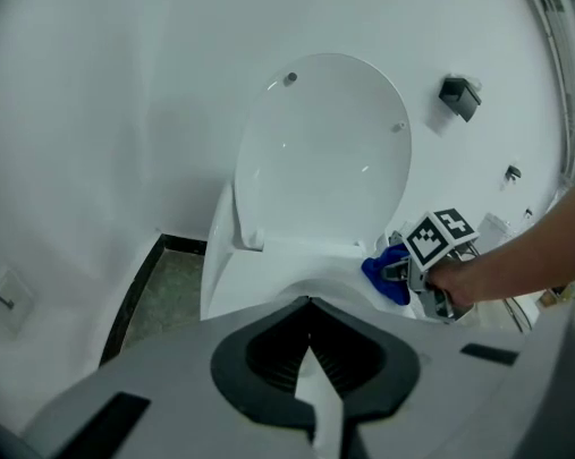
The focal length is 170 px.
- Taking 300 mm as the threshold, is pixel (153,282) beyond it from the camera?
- yes
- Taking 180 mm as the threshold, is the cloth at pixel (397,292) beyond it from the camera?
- yes
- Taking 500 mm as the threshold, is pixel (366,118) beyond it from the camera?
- no
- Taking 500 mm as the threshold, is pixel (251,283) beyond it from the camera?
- no
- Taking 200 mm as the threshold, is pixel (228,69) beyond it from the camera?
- yes
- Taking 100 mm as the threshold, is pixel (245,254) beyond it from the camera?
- yes
